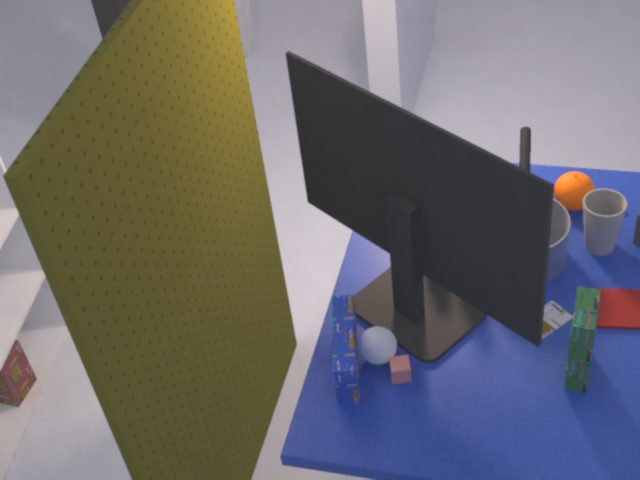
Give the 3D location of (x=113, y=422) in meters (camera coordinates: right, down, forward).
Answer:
(-0.349, 0.308, 1.638)

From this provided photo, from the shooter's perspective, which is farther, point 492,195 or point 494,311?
point 494,311

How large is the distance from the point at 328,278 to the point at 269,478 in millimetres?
698

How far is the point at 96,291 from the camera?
1.516m

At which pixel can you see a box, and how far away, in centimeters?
(582,339), 154.0 centimeters

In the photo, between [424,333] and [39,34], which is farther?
[39,34]

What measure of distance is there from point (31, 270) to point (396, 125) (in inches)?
59.85

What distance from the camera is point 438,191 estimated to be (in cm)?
153.4

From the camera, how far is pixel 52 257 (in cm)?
137.6

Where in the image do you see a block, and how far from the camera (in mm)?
(400, 369), 1664 mm

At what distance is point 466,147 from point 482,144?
1.902m

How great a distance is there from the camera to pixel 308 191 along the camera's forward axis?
1.853 meters

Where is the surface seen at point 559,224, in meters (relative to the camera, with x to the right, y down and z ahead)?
(0.459, -0.030, 1.859)

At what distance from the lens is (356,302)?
1819mm

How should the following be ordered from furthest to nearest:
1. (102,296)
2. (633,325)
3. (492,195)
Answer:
(633,325)
(102,296)
(492,195)

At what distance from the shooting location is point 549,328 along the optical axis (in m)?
1.737

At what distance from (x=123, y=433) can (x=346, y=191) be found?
57.5 cm

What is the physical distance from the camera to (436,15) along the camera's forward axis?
391.3cm

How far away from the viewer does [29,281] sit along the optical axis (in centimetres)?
266.8
